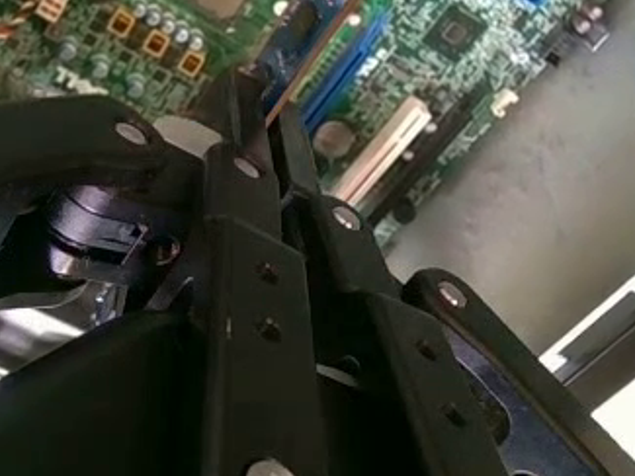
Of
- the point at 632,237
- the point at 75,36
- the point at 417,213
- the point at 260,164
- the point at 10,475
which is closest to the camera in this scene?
the point at 10,475

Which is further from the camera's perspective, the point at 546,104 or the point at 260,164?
the point at 546,104

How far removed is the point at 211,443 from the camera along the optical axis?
0.220 ft

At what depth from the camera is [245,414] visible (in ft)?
0.235

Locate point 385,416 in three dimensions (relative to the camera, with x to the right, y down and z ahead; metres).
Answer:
(0.007, 0.019, 0.086)

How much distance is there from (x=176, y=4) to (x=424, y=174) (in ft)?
0.498

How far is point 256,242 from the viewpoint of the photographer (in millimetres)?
98

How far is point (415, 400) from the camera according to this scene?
0.085 meters

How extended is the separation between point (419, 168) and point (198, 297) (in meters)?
0.311

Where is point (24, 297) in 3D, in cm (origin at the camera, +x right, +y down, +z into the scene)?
(-3.9, 0.8, 10.0)

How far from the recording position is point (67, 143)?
0.102m

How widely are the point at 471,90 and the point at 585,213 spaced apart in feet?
0.284

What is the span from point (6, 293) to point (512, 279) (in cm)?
26.9

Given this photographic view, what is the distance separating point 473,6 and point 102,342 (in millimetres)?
308

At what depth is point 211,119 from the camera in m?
0.142

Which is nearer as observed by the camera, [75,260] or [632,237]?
[75,260]

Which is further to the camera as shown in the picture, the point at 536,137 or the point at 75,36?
the point at 536,137

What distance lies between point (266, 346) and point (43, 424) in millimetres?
24

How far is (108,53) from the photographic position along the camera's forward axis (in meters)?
0.342

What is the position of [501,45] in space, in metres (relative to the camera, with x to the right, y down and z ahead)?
(0.084, -0.089, 0.363)

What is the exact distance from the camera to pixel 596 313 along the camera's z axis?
0.261 meters

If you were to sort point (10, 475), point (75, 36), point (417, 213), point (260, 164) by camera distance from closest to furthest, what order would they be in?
1. point (10, 475)
2. point (260, 164)
3. point (75, 36)
4. point (417, 213)

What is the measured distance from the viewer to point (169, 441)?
0.074 meters
